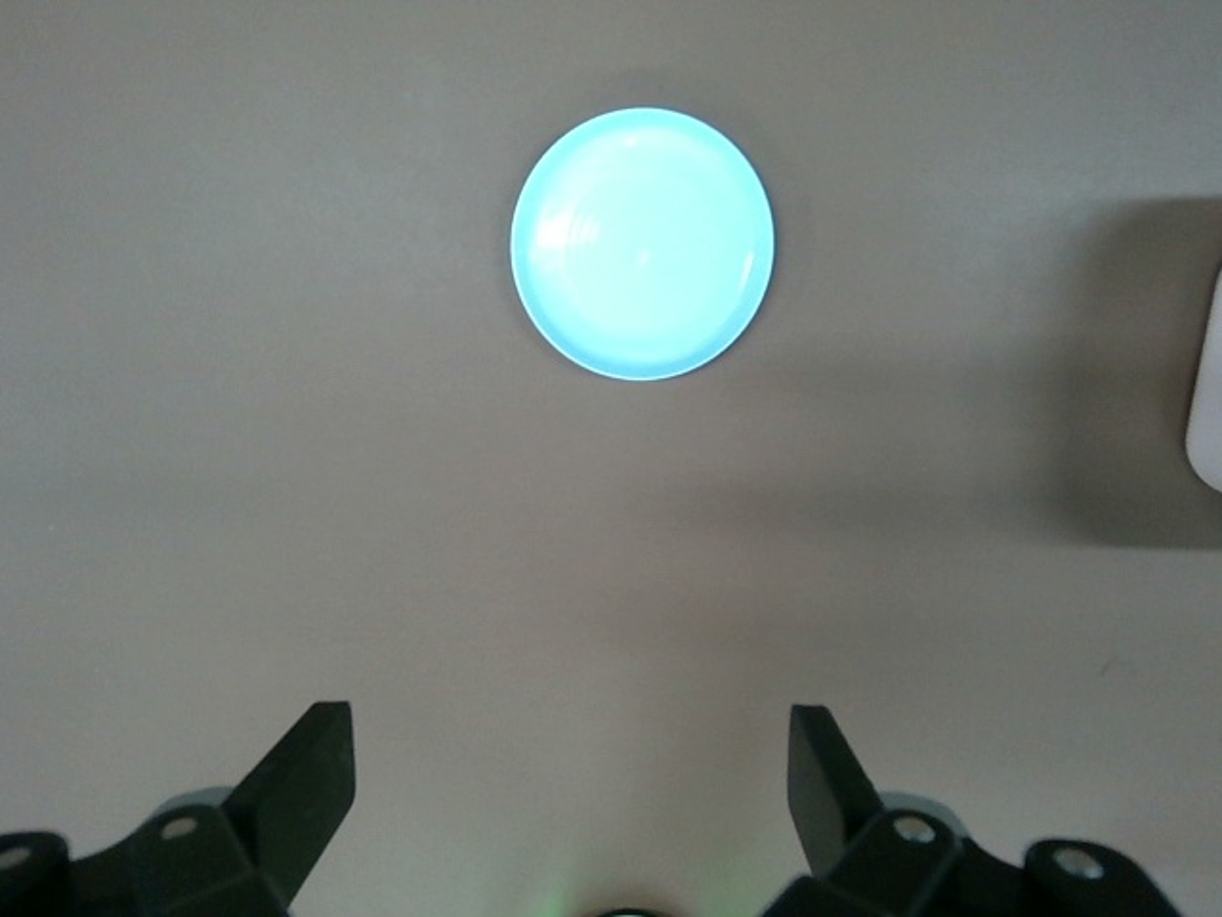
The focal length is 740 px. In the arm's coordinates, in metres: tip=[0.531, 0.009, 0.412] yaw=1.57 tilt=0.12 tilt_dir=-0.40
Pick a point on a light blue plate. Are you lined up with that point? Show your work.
Light blue plate: pixel (642, 243)
Where the gripper would land: (630, 438)
Error right in the image ≈ 0.012 m
Error up in the image ≈ 0.144 m
Image right, in the arm's axes = (cos(yaw), sin(yaw)) = (cos(1.57), sin(1.57)) = (0.001, 1.000)
Image up, in the arm's axes = (-sin(yaw), cos(yaw)) = (-1.000, 0.001)
Move = error right × image right + error up × image up = 0.012 × (0.001, 1.000) + 0.144 × (-1.000, 0.001) = (-0.144, 0.012) m
Goal = tip + move = (0.531, 0.009) + (-0.144, 0.012) = (0.387, 0.021) m
Length of the move = √((-0.144)² + 0.012²) = 0.144 m
Lined up (within 0.02 m)? 0.144 ≥ 0.02, so no
